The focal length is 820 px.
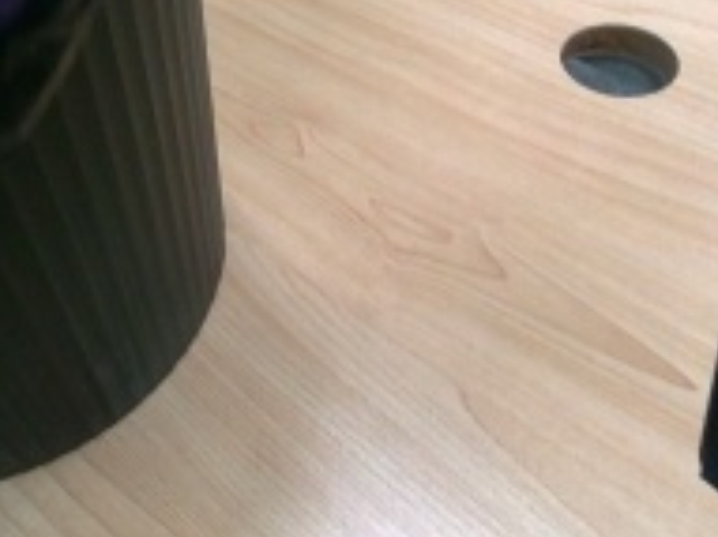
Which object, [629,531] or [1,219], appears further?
[629,531]

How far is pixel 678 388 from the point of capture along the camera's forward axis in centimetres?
28.5

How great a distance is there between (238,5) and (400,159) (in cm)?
13.5

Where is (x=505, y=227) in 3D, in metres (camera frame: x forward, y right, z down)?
(0.326, 0.055, -0.016)

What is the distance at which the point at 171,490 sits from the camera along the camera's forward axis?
0.26m

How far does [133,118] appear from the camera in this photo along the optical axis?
0.635 feet

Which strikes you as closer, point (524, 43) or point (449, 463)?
point (449, 463)

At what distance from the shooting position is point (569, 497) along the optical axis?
262 mm

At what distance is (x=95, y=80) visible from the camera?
0.17 meters

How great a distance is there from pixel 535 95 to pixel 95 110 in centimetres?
23.9

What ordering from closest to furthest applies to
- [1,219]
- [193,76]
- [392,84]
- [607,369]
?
1. [1,219]
2. [193,76]
3. [607,369]
4. [392,84]

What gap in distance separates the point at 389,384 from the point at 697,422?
0.10 meters

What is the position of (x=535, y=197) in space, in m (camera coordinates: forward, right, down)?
(0.335, 0.068, -0.028)

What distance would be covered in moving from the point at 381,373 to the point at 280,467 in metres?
0.05

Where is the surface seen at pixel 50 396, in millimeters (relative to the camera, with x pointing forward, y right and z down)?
(234, -92, 38)

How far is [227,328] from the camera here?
0.30 metres

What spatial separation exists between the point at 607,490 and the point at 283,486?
100mm

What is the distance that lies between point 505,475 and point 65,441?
142mm

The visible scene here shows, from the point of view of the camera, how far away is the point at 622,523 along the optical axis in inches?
10.14

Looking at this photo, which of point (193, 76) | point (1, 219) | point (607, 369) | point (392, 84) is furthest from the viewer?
point (392, 84)

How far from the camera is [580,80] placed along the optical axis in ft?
1.26

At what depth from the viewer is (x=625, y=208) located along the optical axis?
33.2cm

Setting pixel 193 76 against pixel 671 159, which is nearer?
pixel 193 76
